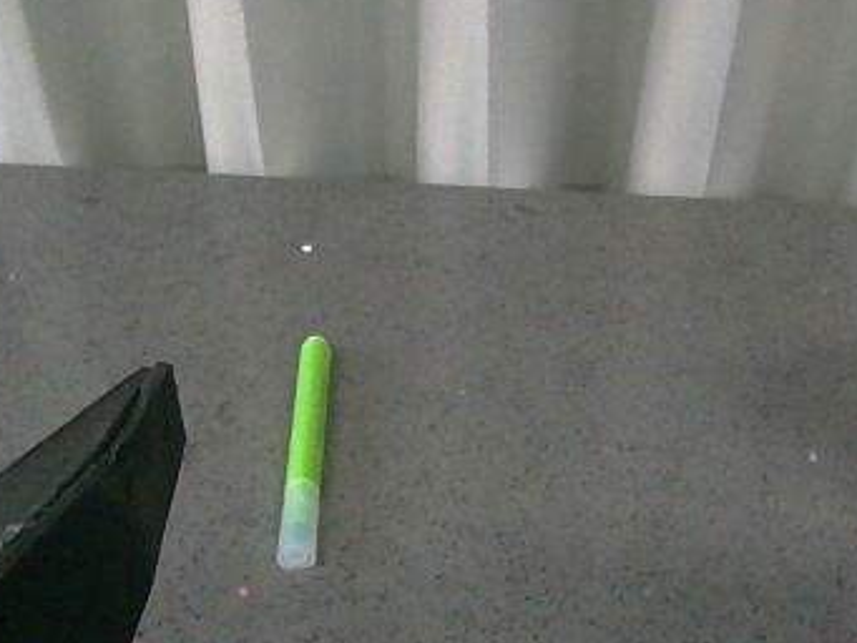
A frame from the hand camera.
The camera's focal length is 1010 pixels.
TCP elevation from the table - 27.3 centimeters
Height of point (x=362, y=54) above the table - 7.6 centimeters
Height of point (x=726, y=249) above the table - 0.0 centimeters
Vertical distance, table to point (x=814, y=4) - 13.4 centimeters
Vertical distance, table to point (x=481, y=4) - 13.5 centimeters
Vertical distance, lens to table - 34.3 centimeters
